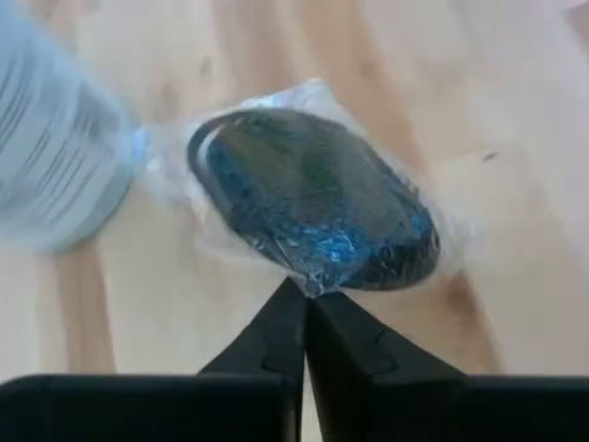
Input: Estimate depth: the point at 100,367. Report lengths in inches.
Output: I'd estimate 7.6 inches.
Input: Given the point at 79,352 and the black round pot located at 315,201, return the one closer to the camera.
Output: The nearer one is the black round pot located at 315,201.
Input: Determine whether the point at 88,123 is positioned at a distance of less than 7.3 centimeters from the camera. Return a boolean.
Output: False
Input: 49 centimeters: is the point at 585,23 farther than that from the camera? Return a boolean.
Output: False
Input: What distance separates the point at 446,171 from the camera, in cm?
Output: The camera is 19.1 centimeters from the point at 446,171.
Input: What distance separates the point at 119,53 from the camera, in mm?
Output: About 240 millimeters.
